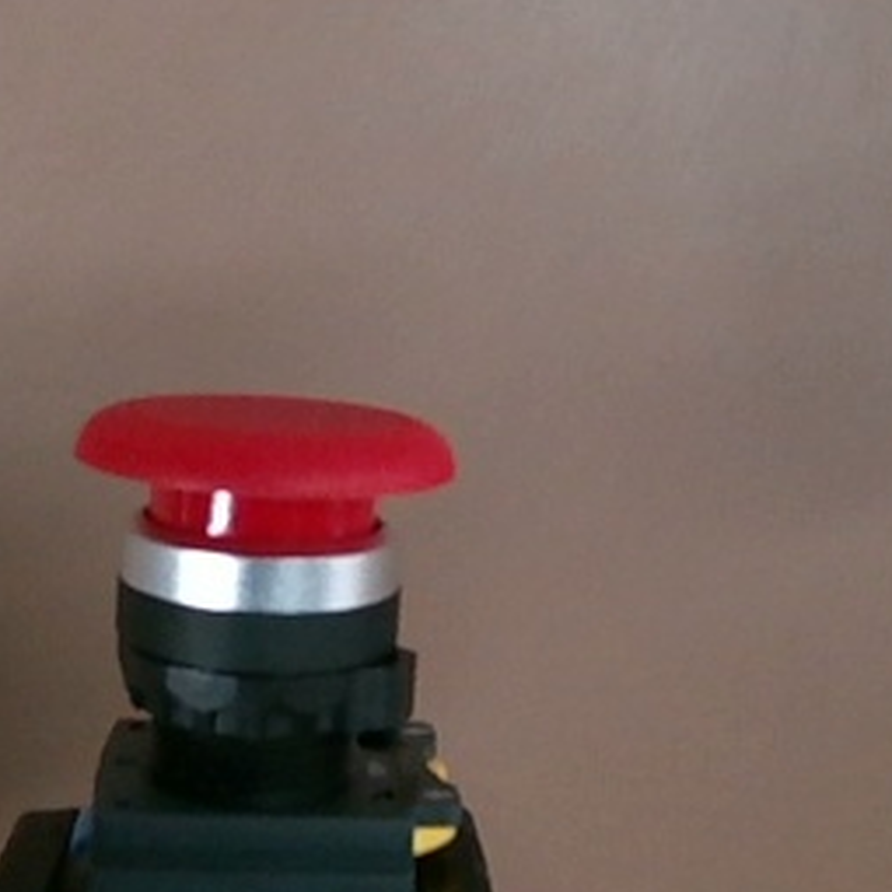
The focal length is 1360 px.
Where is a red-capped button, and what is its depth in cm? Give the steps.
Pixel: (250, 470)
Edges: (113, 473), (452, 473)
Size in pixels = 452 - 113 = 339 px
Physical size ≈ 3.4 cm
Distance = focal length * physical size / size in pixels = 1360 * 3.4 / 339 = 13.6 cm
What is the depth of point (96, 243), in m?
0.326
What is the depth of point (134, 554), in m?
0.136
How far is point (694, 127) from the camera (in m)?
0.325
